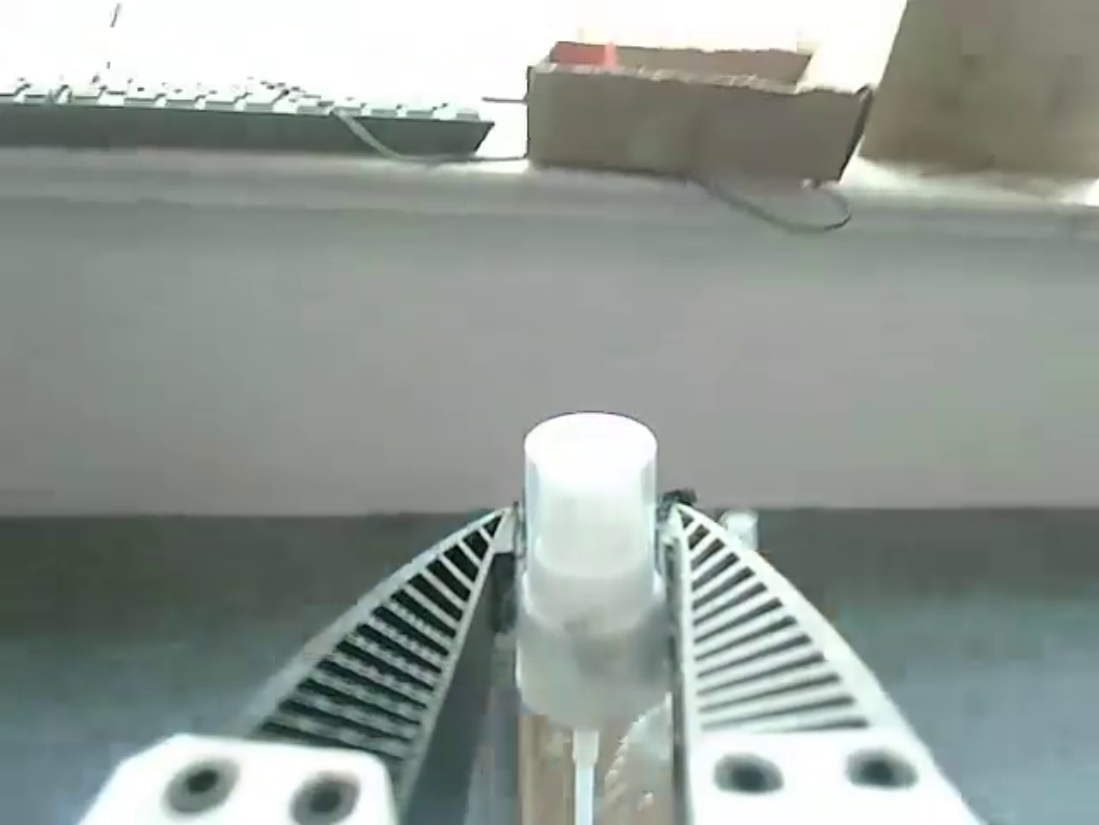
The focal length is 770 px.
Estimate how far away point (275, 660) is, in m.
0.476
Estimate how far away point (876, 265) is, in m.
0.536
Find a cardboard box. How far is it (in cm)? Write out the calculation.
Position in the image: (680, 112)
Endpoints: (528, 108), (865, 120)
Size in the image = sqrt((865 - 528)^2 + (120 - 108)^2) = 337 px
Real size ≈ 18.2 cm
Distance from the camera = focal length * real size / size in the image = 770 * 18.2 / 337 = 41.6 cm
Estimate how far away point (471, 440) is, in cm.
56.7
